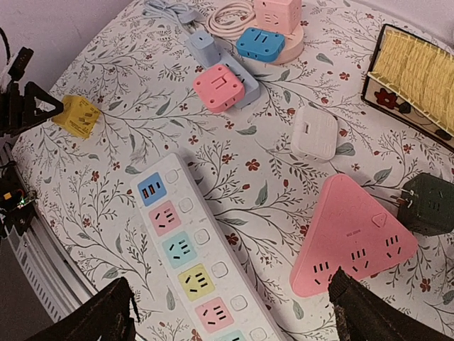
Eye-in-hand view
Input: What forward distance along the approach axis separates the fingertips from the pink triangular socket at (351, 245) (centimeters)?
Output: It's 9.9 centimeters.
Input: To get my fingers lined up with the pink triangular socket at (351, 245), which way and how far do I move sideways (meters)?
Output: Just about 0.123 meters right.
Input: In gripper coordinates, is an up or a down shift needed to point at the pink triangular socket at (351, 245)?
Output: Move the gripper down.
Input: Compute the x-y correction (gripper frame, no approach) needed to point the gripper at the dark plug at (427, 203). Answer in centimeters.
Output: Go 20.6 centimeters right and 2.6 centimeters down.
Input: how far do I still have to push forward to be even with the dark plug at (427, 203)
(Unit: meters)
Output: 0.094 meters or so.
